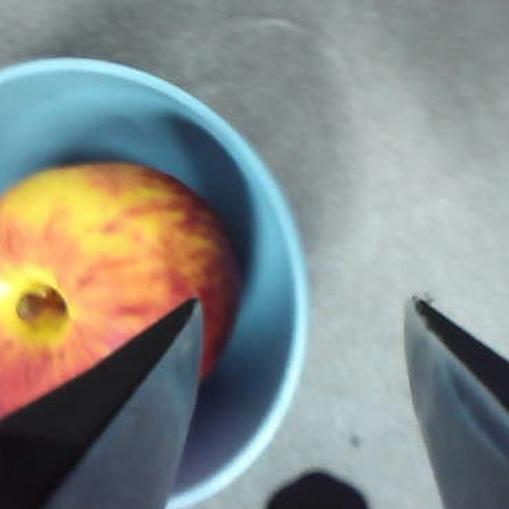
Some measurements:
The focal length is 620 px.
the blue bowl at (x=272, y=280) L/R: Left.
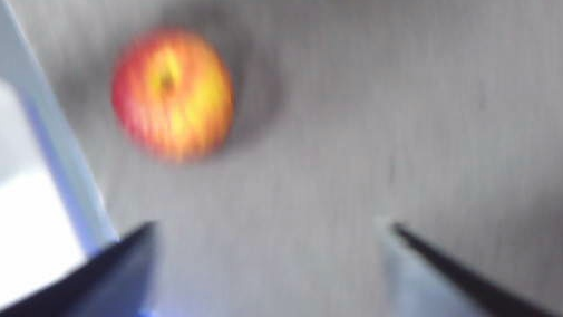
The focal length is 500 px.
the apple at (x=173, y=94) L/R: Left.
